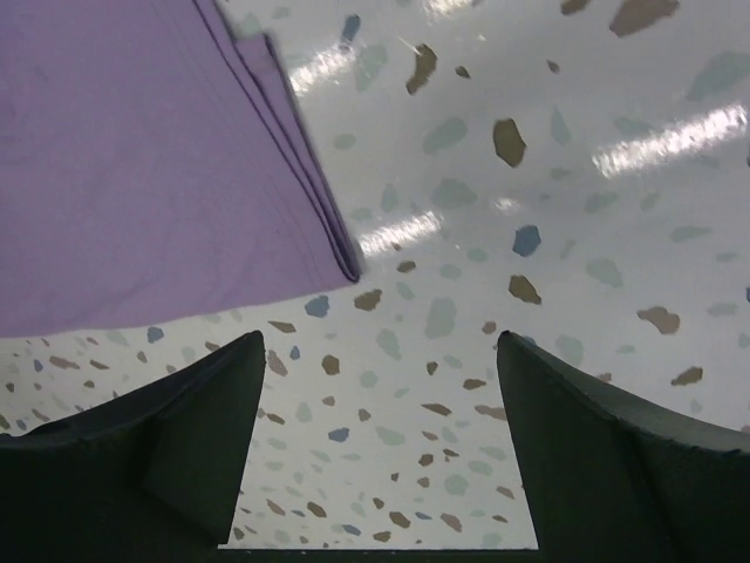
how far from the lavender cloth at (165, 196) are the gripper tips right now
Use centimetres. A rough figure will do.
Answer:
18 cm
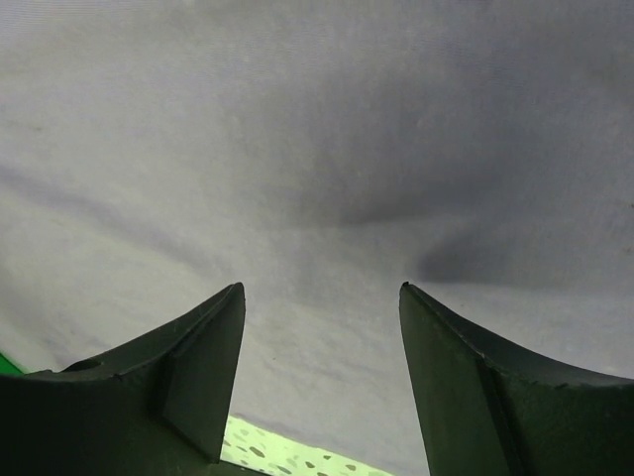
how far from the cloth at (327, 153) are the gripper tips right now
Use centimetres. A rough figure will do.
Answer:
5 cm
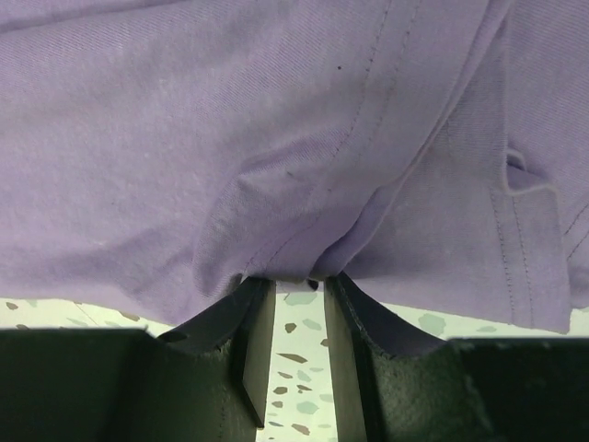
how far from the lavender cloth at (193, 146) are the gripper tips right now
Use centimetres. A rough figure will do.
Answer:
6 cm
